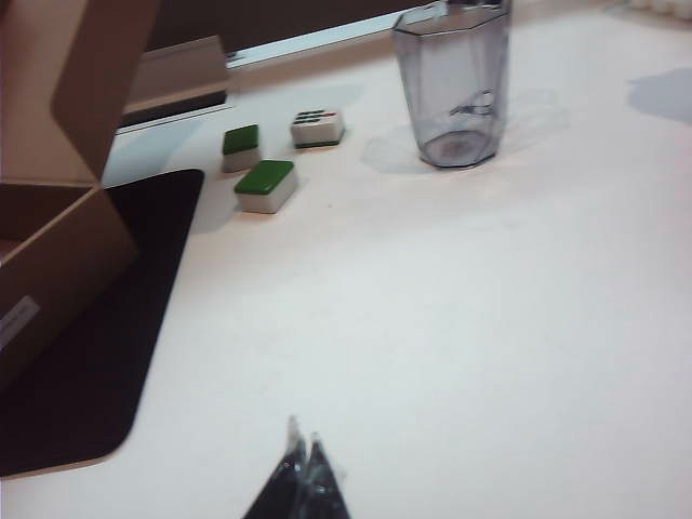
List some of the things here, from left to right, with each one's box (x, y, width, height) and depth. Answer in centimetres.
brown cardboard box: [0, 0, 158, 390], 29.2 cm
black mouse pad: [0, 170, 203, 306], 26.7 cm
clear plastic cup: [392, 0, 118, 168], 31.6 cm

